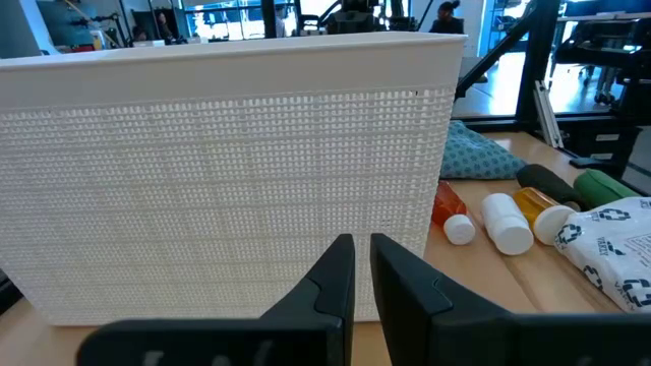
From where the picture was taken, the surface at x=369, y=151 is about 7.8 inches away.
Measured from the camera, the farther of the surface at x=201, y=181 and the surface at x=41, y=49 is the surface at x=41, y=49.
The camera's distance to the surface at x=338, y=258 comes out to 3.3 inches.
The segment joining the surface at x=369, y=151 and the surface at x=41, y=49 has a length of 172.5 inches.
